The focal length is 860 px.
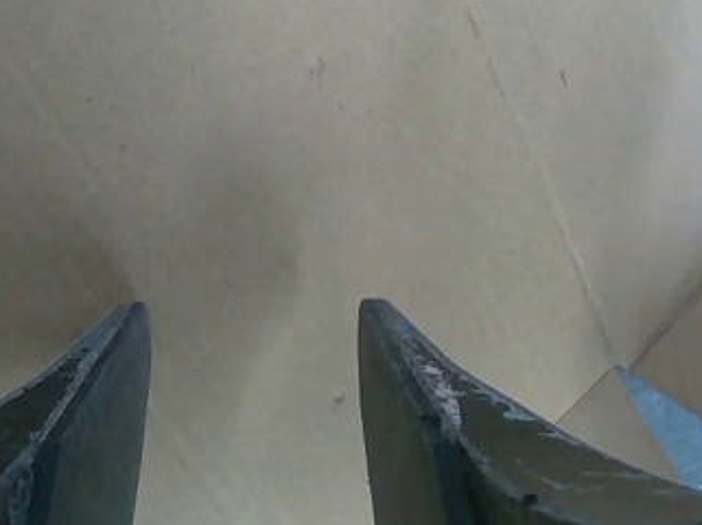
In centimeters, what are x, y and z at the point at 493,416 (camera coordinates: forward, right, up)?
(9.7, 1.5, -1.7)

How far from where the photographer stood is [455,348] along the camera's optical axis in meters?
0.189

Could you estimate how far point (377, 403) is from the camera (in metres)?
0.124

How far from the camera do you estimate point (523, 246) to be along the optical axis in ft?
0.636

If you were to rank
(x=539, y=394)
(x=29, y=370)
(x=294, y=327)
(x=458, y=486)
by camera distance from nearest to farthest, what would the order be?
(x=458, y=486)
(x=29, y=370)
(x=294, y=327)
(x=539, y=394)

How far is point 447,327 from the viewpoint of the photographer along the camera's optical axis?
0.186 meters

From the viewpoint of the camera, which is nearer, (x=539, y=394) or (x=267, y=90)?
(x=267, y=90)

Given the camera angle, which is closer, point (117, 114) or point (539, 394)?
point (117, 114)

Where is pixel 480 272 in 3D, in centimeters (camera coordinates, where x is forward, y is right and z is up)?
(18.9, 2.7, -0.2)

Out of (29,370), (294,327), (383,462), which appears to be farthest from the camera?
(294,327)

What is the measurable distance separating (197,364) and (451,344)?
0.059 meters

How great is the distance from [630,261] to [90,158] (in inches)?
5.33

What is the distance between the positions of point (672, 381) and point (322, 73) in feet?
0.404

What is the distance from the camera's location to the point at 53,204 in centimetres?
13.5

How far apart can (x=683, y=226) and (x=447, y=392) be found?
0.462ft

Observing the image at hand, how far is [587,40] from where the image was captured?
7.57 inches

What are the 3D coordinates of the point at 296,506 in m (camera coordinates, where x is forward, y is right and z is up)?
(0.174, -0.011, -0.049)

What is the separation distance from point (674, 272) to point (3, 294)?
0.165 meters

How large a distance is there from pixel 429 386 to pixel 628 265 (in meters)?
0.124

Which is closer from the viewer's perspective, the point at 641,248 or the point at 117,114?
the point at 117,114

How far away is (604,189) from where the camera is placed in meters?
0.205

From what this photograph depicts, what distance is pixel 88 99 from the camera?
134 millimetres

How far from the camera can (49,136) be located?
0.132 metres
